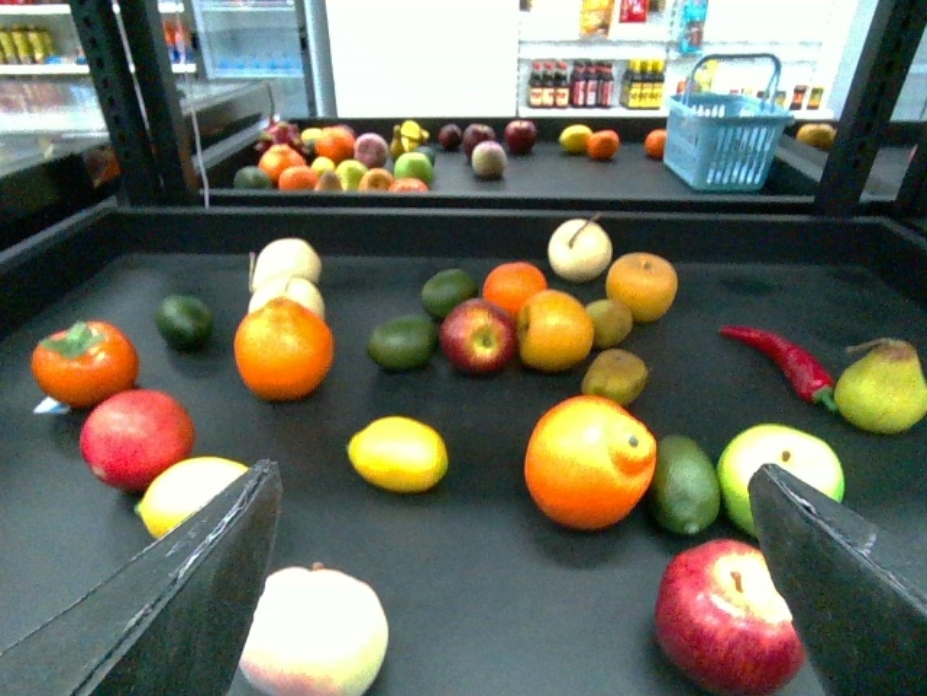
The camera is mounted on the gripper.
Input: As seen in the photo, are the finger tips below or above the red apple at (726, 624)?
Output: above
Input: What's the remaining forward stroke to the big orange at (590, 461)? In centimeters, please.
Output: 24.4 cm
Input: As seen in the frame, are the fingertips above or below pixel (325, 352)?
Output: below
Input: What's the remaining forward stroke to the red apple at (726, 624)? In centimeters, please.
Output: 11.8 cm
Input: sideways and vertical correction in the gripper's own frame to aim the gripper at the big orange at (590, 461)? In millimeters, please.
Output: right: 82 mm / down: 204 mm
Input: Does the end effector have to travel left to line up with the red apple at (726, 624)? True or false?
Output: false
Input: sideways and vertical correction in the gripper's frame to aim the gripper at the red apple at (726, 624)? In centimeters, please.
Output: right: 13.2 cm / down: 20.8 cm
